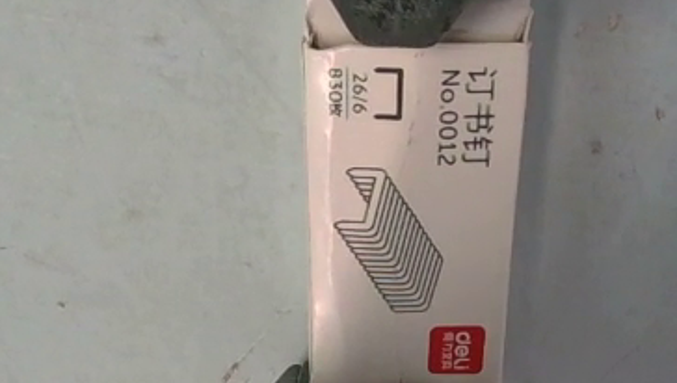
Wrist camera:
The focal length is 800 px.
Query: I need to know which is nearer the camera, point (417,224) or point (670,331).
Result: point (417,224)
Query: how far between point (670,331) and point (417,224)
I need it in inches.
Result: 2.4 in
Query: Quick one: depth of point (160,132) (inches)?
Result: 5.1 in
Query: What's the depth of point (544,127) in this frame (inches)?
Result: 5.1 in
Query: What depth does the camera see point (259,108) at (inches)?
Result: 5.1 in
Query: I want to know how far point (263,341) is from the camera. I need it in inches.
Result: 5.7 in
